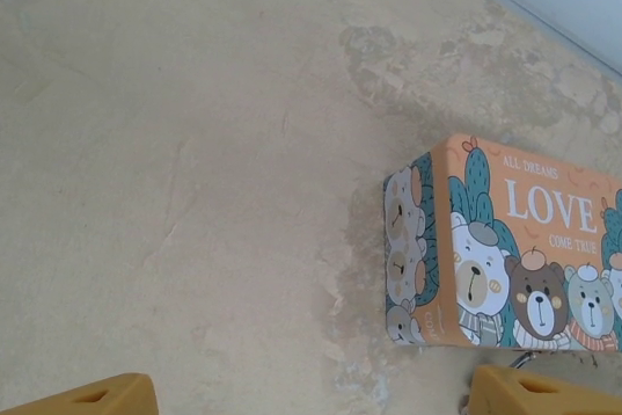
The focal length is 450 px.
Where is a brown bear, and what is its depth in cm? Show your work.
Position in the image: (538, 295)
Edge pixels: (533, 249), (544, 349)
Apparent size = √((544 − 533)² + (349 − 249)²) = 101 px
Physical size ≈ 6.1 cm
Distance = focal length × physical size ÷ apparent size = 450 × 6.1 ÷ 101 = 27.2 cm
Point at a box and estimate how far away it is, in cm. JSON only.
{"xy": [512, 246], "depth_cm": 27.4}
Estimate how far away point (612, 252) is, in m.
0.31
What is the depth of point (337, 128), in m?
0.34
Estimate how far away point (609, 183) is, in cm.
33.4
